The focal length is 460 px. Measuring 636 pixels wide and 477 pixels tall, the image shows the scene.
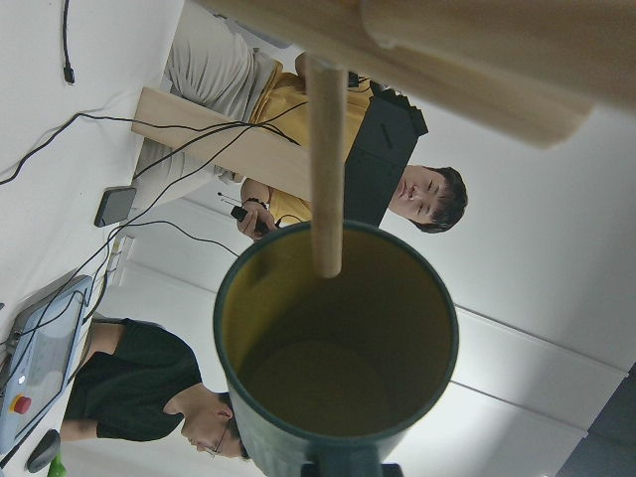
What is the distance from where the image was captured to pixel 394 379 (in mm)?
176

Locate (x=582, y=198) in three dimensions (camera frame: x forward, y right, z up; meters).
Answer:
(2.328, 1.333, 0.217)

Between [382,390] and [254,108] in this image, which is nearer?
[382,390]

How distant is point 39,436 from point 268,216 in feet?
2.538

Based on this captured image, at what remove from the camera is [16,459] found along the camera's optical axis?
0.983 metres

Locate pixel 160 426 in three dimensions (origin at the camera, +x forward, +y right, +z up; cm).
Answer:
(158.4, -54.2, -63.7)

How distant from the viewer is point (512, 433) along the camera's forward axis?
2733mm

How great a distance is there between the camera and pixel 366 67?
3.66 inches

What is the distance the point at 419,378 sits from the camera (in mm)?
156

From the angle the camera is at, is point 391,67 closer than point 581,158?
Yes

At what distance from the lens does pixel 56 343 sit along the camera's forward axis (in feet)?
2.923

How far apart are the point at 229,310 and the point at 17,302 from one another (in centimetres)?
75.7

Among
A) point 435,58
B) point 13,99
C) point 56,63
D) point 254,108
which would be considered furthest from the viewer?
point 254,108

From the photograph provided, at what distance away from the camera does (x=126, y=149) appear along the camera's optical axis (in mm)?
947

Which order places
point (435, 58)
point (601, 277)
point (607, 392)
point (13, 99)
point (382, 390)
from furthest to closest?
point (607, 392), point (601, 277), point (13, 99), point (382, 390), point (435, 58)

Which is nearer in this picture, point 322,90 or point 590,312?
point 322,90

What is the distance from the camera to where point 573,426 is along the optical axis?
272.3 cm

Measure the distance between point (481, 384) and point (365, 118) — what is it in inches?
85.56

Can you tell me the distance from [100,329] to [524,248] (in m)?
2.012

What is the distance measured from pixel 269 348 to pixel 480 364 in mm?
2662

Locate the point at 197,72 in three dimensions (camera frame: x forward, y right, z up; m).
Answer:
(1.185, -0.311, 0.434)

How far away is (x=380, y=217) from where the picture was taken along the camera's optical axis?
3.236 feet

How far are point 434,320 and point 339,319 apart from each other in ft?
0.158
